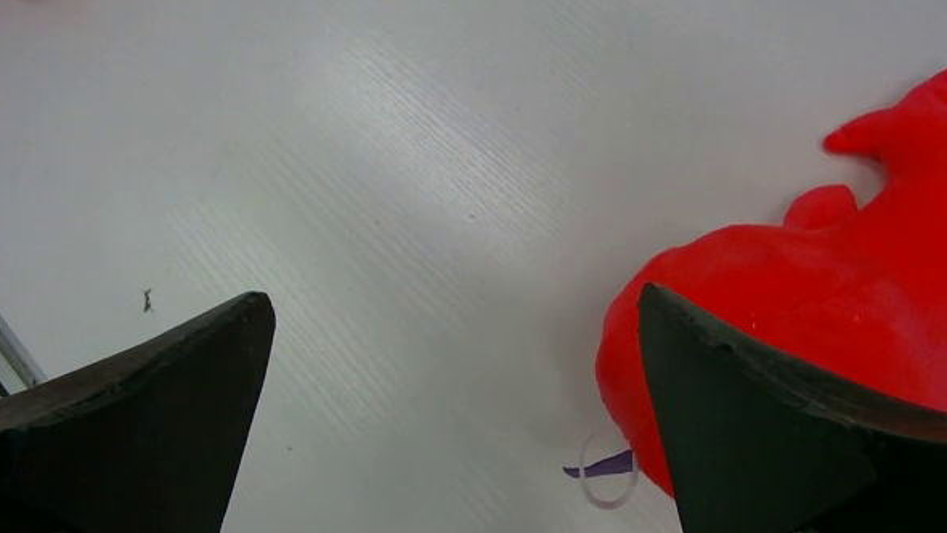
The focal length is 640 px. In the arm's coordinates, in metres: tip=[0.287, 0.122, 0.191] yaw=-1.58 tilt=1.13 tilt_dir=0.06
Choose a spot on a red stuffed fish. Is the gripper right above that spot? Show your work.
Red stuffed fish: at (869, 292)
Spot straight below the gripper: (518, 343)
Offset right in the picture ≈ 0.125 m
Offset up in the picture ≈ 0.009 m
Picture right, in the arm's axes = (cos(yaw), sin(yaw)) = (cos(-1.58), sin(-1.58)) = (-0.009, -1.000)
Picture up, in the arm's axes = (-sin(yaw), cos(yaw)) = (1.000, -0.009)
Move = offset right × picture right + offset up × picture up = 0.125 × (-0.009, -1.000) + 0.009 × (1.000, -0.009) = (0.008, -0.125) m
New position = tip + move = (0.287, 0.122) + (0.008, -0.125) = (0.295, -0.003) m
Length of the move = √(0.008² + (-0.125)²) = 0.125 m
Lined up (within 0.02 m)? 0.125 ≥ 0.02, so no
